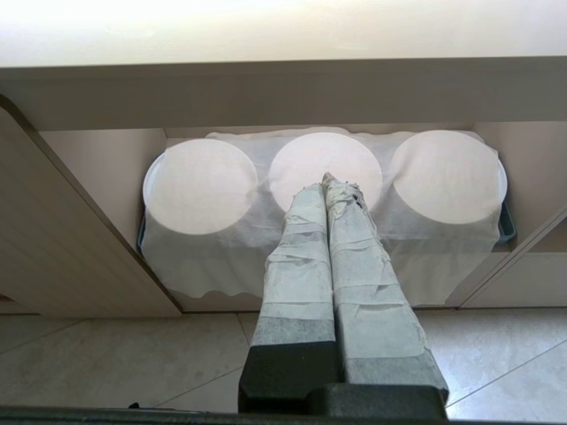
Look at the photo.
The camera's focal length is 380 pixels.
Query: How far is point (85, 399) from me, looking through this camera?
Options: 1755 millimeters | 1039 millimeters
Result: 1039 millimeters
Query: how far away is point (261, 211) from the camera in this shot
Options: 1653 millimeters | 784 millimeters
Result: 784 millimeters
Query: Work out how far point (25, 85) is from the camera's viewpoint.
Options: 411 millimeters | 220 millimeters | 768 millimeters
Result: 411 millimeters
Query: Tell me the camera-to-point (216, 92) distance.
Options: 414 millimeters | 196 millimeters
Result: 414 millimeters
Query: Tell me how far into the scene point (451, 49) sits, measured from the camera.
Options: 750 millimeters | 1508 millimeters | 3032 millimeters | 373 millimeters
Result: 373 millimeters
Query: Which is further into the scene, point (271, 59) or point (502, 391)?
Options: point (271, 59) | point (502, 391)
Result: point (502, 391)
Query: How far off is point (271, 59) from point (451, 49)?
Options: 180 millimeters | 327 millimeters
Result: 180 millimeters
